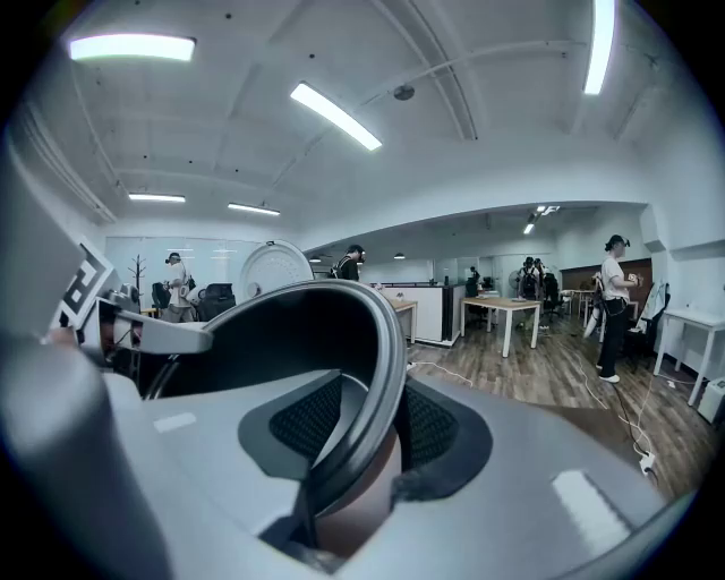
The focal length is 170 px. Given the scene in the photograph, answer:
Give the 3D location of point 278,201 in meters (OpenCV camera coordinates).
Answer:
(-2.620, -2.576, 4.494)

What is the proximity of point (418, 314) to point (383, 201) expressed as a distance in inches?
88.85

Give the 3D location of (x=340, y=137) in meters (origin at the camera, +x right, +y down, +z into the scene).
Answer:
(-0.446, -2.639, 2.443)

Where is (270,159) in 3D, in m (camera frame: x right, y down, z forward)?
(-2.006, -2.690, 2.831)

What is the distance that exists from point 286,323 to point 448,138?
359.0cm

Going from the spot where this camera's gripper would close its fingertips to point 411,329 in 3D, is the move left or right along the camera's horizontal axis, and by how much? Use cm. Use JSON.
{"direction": "right", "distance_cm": 79.6}

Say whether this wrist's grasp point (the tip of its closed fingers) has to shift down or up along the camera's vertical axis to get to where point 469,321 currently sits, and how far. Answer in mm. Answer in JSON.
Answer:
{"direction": "down", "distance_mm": 765}

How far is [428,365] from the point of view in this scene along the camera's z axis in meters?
2.00

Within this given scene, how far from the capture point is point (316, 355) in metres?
0.17

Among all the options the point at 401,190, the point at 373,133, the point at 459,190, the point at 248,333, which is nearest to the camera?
the point at 248,333

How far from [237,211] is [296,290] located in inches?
227.91

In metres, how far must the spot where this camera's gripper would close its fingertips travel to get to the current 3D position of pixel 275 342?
0.11

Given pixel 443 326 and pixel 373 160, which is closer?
pixel 443 326

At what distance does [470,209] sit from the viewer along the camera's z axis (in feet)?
7.22

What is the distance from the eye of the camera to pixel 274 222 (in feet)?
16.14

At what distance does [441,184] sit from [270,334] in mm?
3161

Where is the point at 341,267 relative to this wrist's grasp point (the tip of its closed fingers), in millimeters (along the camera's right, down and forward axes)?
(-304, -300, 2078)

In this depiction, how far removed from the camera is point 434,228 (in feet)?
16.87

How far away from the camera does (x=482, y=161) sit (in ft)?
6.47

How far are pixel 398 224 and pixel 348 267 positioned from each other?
1.49m

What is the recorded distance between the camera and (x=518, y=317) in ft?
10.03

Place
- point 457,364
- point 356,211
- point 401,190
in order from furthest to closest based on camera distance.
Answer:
point 356,211
point 401,190
point 457,364

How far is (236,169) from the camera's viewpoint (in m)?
2.86

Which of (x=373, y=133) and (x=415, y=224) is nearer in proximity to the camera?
(x=373, y=133)

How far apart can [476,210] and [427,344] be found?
7.402 ft

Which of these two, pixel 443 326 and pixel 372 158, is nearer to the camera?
pixel 443 326

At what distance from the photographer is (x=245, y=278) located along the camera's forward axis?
1.442 feet
